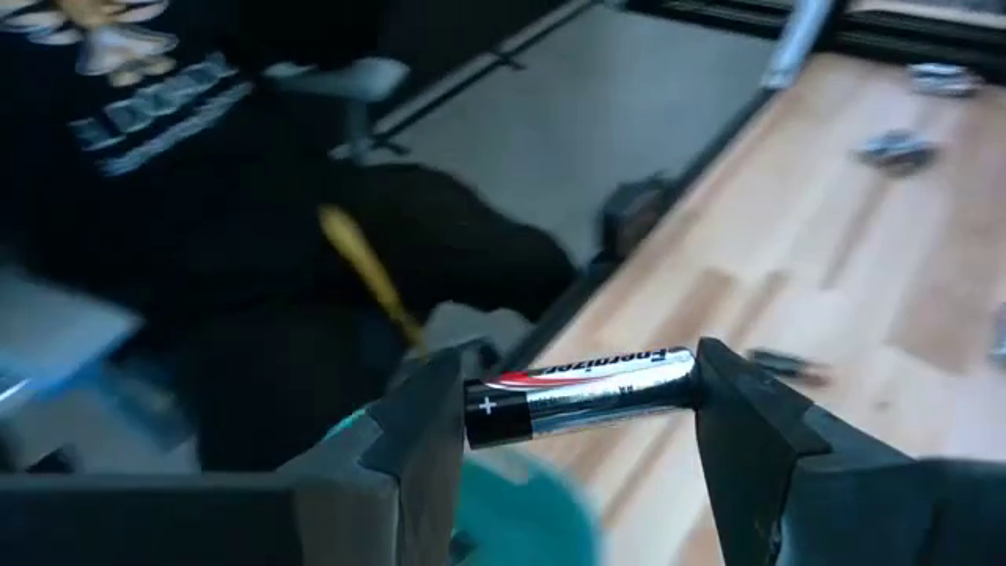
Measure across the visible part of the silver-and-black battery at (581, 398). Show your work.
True size ≈ 1.3 cm
Edges: (575, 363), (586, 426)
Size in the image = √((586 − 575)² + (426 − 363)²) = 64 px
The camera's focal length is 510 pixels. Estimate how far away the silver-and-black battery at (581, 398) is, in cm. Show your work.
Distance = focal length × true size ÷ size in the image = 510 × 1.3 ÷ 64 = 10.4 cm
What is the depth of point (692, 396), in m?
0.087
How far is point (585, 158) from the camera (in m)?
1.941
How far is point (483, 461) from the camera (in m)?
0.263
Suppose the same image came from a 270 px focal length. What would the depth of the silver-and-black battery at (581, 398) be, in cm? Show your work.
Distance = focal length × true size ÷ size in the image = 270 × 1.3 ÷ 64 = 5.5 cm
